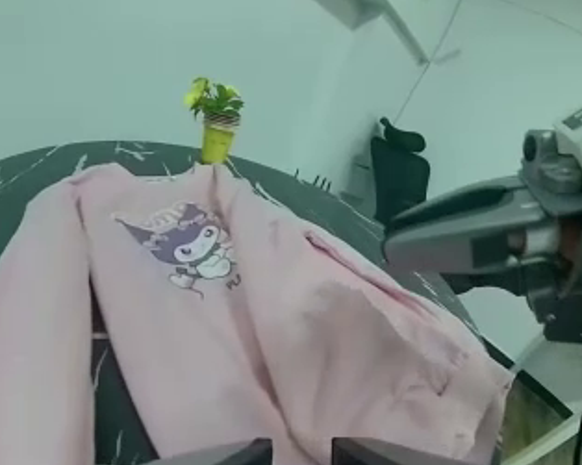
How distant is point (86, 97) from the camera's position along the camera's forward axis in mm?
666

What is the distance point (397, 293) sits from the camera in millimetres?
334

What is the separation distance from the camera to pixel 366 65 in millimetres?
1395

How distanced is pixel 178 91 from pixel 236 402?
98.2cm

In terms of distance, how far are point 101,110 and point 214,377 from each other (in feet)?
2.859

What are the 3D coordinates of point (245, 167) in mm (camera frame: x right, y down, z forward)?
(-104, -151, 656)

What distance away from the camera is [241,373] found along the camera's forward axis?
6.48 inches

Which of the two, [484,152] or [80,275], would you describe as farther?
[484,152]

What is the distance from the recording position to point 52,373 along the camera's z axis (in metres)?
0.110

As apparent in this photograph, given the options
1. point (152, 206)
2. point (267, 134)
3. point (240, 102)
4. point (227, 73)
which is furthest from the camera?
point (267, 134)

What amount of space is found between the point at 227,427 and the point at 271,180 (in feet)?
1.792

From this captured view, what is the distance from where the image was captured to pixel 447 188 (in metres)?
1.698

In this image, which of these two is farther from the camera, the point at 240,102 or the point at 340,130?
the point at 340,130

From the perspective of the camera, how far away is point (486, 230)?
0.464 feet

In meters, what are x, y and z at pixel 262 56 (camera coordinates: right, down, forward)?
(-0.107, -0.672, 1.026)

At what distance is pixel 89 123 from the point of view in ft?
2.327

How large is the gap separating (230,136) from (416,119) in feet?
5.217

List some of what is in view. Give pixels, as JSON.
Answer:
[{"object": "pink cloth", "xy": [310, 338]}]
